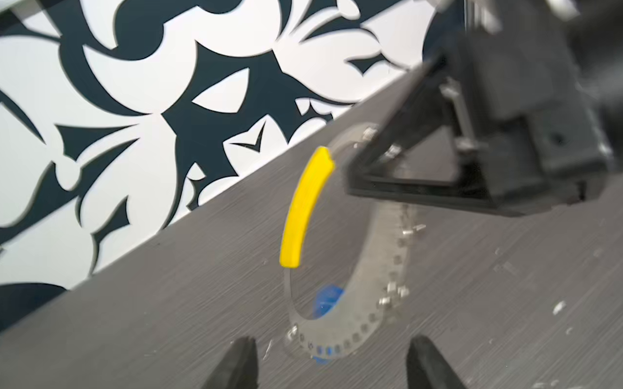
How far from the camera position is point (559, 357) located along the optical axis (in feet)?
1.051

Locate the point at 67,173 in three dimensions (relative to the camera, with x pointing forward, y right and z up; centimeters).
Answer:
(57.7, -41.2, 3.6)

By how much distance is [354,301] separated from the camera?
176mm

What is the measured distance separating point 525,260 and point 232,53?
545 millimetres

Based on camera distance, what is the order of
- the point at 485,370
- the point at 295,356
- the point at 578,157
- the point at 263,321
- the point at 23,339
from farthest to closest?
the point at 23,339 → the point at 263,321 → the point at 295,356 → the point at 485,370 → the point at 578,157

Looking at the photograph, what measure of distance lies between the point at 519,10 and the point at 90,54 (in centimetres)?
59.4

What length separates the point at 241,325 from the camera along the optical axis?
0.472 metres

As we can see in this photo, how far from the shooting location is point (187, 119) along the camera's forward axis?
2.012 feet

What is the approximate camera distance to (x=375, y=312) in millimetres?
167

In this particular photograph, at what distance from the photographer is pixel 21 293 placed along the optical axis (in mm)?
648

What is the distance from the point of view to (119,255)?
69.1cm

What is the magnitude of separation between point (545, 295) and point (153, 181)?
2.111ft

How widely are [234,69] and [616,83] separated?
591mm

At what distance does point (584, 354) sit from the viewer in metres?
0.314

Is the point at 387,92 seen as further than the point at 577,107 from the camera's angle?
Yes

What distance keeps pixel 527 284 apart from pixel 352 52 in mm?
517

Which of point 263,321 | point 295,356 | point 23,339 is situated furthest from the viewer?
point 23,339

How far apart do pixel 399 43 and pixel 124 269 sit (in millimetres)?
710

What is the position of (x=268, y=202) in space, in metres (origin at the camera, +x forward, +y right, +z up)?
(0.614, -0.077, -0.011)

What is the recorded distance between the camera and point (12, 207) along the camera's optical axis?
56.8 cm

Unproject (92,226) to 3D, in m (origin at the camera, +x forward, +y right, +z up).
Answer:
(0.640, -0.406, -0.054)
